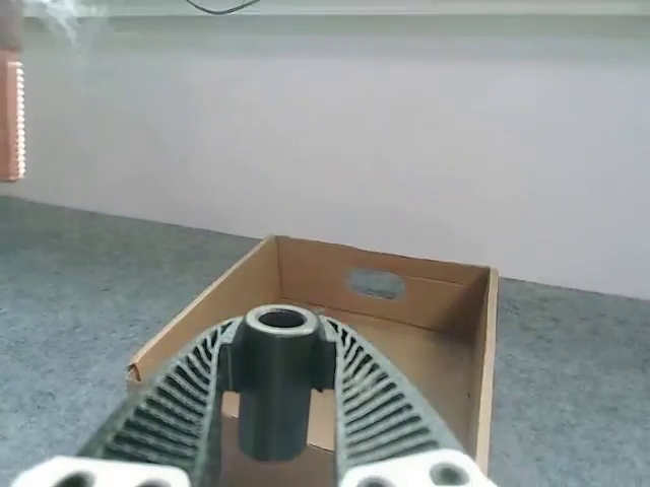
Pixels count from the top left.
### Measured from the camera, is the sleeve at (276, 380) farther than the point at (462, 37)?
nope

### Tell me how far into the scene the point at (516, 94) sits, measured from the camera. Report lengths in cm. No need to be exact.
~39 centimetres

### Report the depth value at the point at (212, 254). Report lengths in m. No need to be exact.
~0.51 metres

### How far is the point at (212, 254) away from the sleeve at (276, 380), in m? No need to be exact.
~0.42 metres

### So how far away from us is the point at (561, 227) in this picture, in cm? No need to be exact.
~43 centimetres

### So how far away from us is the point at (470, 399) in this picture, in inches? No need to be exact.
~12 inches

